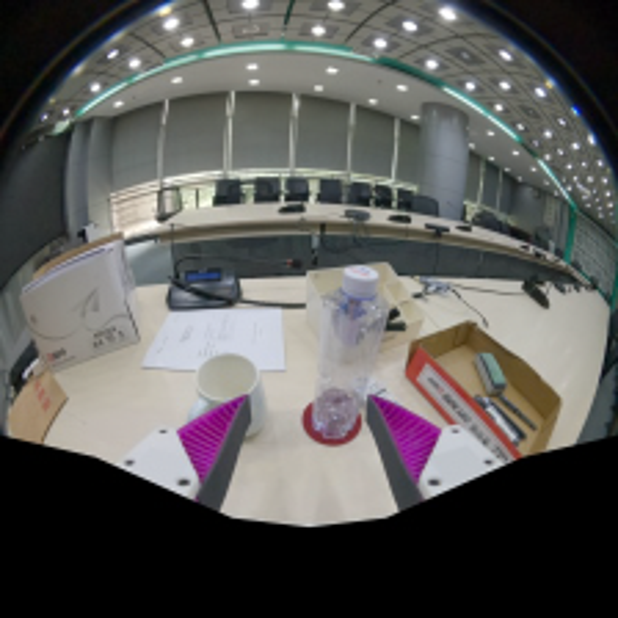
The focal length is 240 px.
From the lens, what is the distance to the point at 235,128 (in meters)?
3.623

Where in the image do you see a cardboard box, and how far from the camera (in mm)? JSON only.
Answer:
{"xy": [475, 384], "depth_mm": 388}

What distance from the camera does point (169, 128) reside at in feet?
9.932

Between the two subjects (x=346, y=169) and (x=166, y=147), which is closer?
(x=166, y=147)

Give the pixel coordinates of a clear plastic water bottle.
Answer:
(343, 343)

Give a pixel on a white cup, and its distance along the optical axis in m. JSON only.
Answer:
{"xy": [227, 384], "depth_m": 0.317}

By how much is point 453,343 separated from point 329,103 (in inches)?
222.25

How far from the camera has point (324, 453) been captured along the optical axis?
28.5 centimetres

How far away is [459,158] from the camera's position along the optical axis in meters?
3.008

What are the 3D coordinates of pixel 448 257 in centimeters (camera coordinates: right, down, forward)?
(141.0, -50.9, 214.2)

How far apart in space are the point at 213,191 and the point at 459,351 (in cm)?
500.6

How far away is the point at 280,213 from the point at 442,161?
3448mm

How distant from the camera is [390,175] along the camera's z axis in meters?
5.195

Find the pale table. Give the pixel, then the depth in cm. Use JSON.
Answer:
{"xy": [277, 401], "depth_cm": 36.1}

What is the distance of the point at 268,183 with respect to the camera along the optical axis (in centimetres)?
412.9

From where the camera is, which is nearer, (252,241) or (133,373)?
(133,373)

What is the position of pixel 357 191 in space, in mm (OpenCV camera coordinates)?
(1024, -2541, 4790)

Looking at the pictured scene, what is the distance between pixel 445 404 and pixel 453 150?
4.564 metres

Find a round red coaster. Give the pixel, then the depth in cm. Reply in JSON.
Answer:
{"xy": [329, 442], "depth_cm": 30.1}

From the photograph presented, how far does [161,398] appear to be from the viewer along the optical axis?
328 mm

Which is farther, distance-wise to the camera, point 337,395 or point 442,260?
point 442,260

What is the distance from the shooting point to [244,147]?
393.6 cm

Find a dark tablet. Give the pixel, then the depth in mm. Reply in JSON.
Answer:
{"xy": [205, 285], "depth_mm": 600}
